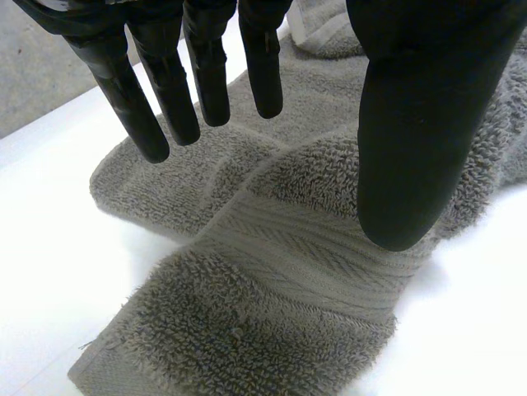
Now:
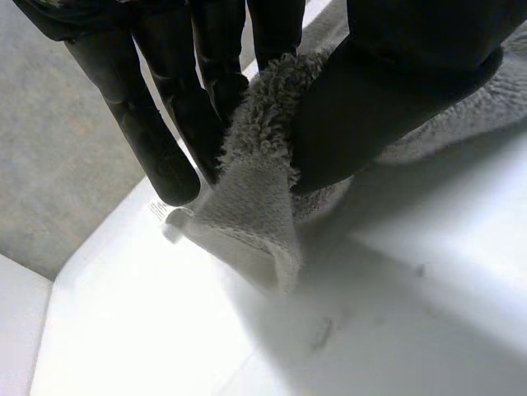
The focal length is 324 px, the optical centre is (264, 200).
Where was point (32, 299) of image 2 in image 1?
out of view
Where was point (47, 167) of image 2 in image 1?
out of view
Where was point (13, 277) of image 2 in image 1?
out of view
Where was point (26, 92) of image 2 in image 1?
out of view
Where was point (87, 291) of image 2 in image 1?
out of view
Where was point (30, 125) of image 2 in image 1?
out of view
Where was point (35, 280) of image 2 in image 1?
out of view
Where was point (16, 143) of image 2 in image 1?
out of view
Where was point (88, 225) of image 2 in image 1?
out of view
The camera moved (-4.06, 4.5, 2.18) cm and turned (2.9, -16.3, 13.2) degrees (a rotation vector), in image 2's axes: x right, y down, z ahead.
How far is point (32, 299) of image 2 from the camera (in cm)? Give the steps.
Match in image 1: out of view, so can't triangulate
Depth by eye ≈ 50.8 cm
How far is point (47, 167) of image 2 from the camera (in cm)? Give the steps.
Match in image 1: out of view, so can't triangulate
Depth by eye ≈ 57.3 cm
